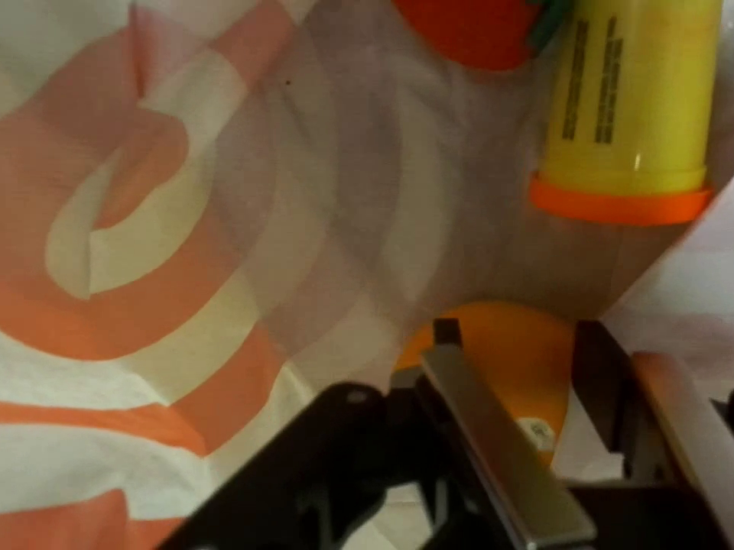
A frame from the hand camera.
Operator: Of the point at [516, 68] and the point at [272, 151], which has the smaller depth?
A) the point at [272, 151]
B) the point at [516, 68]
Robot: B
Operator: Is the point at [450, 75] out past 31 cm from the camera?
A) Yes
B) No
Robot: B
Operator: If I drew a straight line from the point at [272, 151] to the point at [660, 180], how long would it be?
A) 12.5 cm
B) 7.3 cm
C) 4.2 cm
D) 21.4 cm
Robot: A
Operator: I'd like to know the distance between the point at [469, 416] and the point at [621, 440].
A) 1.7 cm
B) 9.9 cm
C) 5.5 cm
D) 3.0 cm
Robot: C
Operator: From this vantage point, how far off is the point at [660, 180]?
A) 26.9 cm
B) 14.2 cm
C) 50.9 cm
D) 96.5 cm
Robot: B
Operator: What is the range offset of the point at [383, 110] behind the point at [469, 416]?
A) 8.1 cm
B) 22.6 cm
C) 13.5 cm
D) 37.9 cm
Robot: A
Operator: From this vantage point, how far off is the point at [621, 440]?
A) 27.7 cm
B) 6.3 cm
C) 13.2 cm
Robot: C
